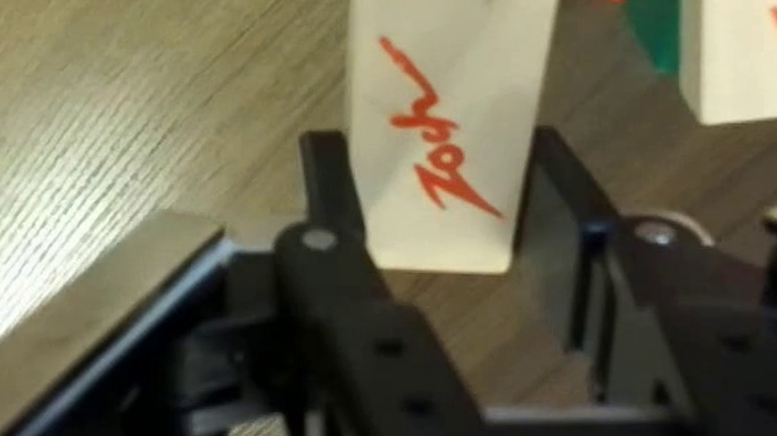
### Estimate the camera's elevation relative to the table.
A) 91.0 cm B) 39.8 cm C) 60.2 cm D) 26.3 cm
D

